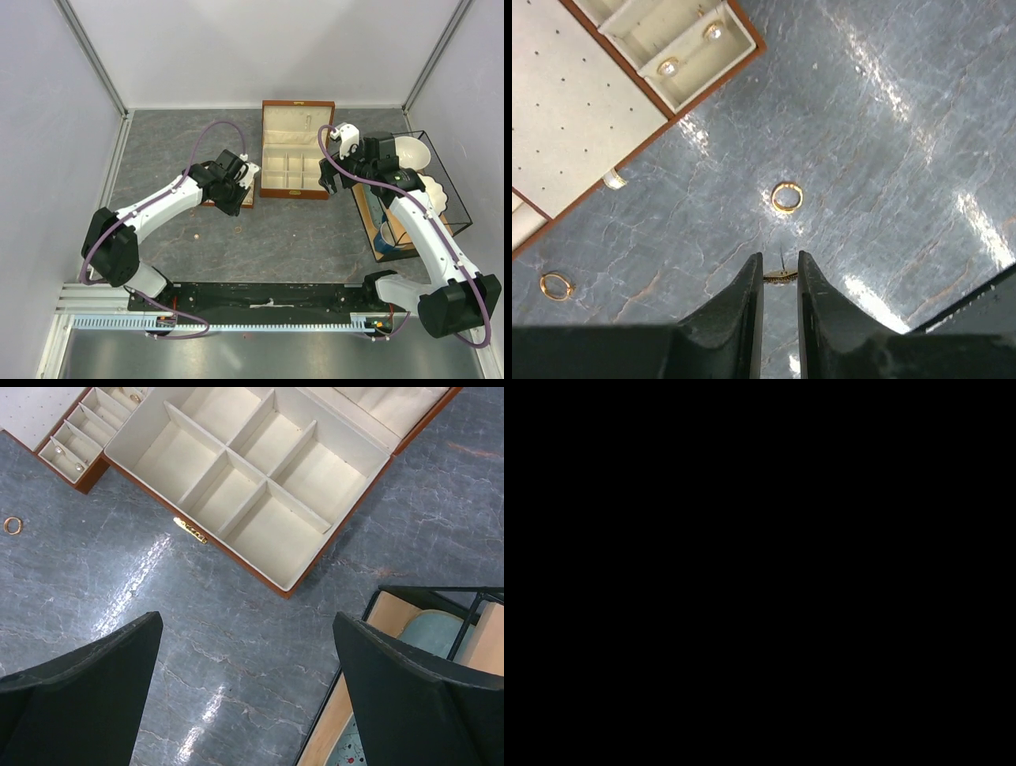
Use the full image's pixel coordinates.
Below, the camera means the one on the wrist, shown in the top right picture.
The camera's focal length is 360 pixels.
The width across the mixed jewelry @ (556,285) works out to 0.02m.
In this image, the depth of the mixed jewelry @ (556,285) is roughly 0.24m.
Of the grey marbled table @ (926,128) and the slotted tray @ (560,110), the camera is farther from the grey marbled table.
